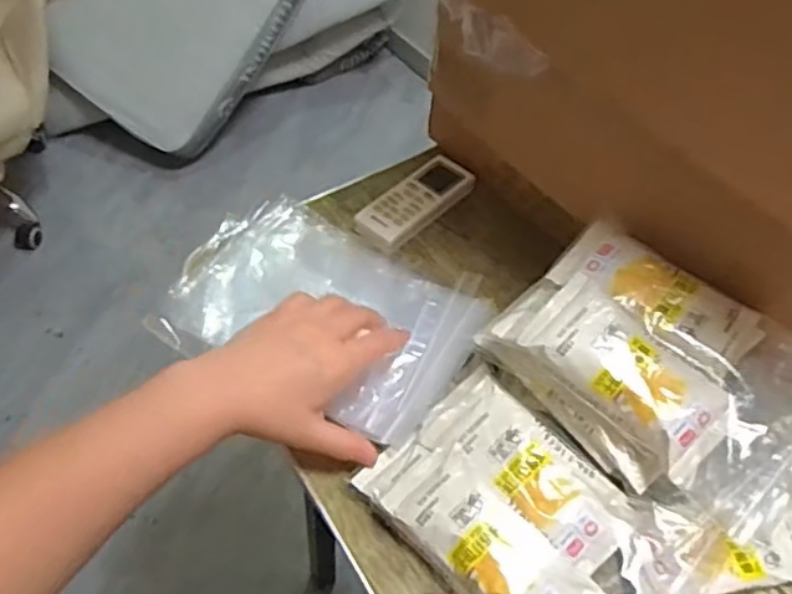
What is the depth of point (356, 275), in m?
0.573
